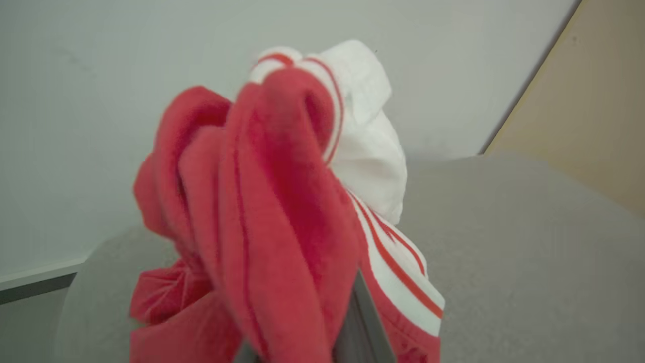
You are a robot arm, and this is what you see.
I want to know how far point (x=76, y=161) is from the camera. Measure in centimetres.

around 35.1 cm

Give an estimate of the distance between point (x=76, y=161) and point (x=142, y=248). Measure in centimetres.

around 27.2 cm

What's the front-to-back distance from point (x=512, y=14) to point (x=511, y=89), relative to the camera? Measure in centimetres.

around 21.5 cm

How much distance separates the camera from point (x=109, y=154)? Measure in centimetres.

around 36.7 cm

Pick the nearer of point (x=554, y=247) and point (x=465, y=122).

point (x=554, y=247)

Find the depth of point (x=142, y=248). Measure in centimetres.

around 20.8 cm

